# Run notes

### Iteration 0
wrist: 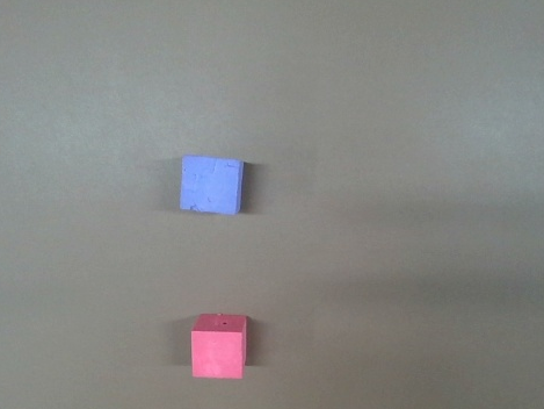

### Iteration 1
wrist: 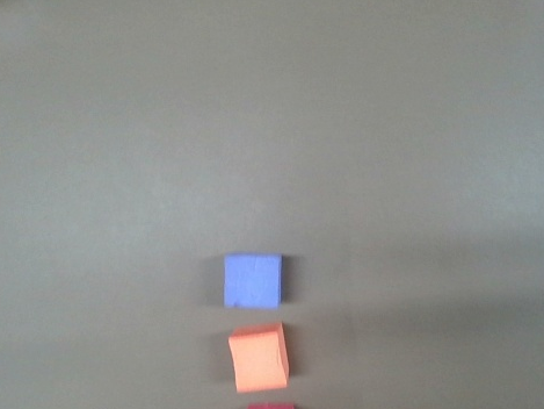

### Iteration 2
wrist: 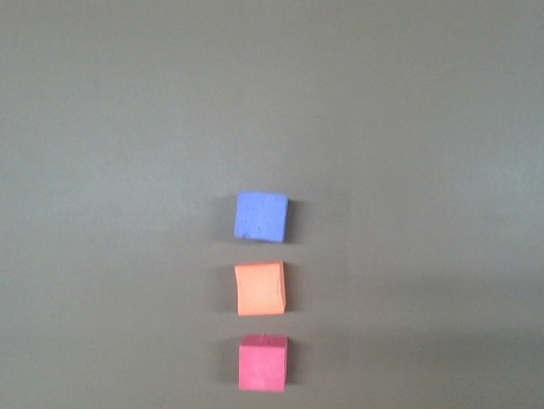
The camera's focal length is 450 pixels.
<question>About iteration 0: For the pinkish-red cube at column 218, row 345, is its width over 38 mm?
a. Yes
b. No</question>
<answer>a.</answer>
